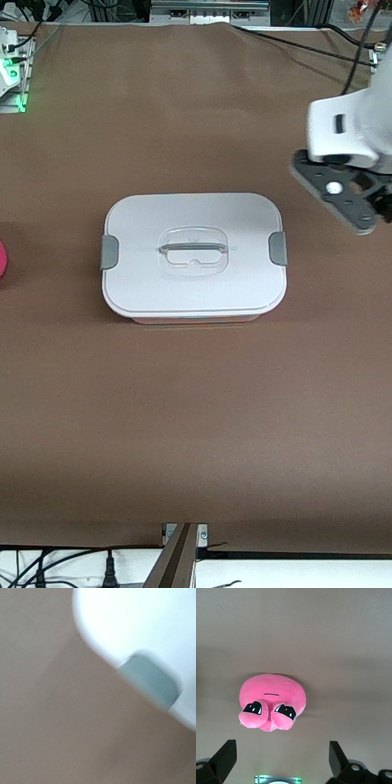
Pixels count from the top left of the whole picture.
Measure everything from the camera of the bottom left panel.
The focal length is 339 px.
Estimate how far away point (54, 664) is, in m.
0.466
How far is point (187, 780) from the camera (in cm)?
53.1
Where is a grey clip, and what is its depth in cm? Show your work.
Position in the image: (151, 678)
Edge pixels: (127, 660), (175, 700)
Apparent size = √((175 - 127)² + (700 - 660)²) = 62 px
Real size ≈ 6.2 cm
Depth = focal length · real size / apparent size = 339 · 6.2 / 62 = 33.9 cm
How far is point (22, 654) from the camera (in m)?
0.457
